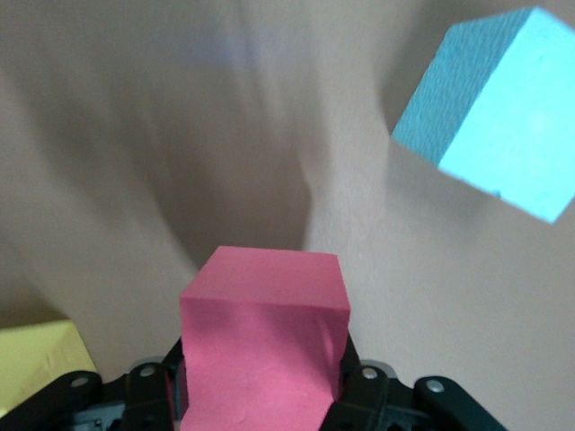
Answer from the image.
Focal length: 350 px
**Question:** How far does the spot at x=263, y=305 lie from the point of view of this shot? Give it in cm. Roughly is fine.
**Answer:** 12 centimetres

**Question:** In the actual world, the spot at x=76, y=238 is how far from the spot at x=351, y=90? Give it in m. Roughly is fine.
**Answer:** 0.17 metres

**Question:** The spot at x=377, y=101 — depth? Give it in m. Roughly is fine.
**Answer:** 0.18 metres

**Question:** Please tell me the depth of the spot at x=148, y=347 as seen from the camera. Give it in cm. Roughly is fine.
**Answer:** 23 centimetres

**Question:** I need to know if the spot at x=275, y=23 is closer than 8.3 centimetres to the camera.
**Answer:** no

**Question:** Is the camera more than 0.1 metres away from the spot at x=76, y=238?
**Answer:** yes

